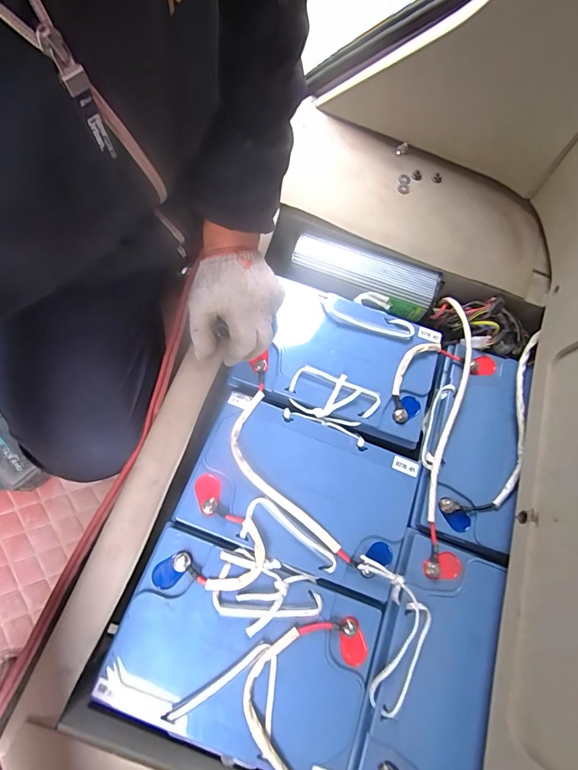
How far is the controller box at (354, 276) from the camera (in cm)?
54.3
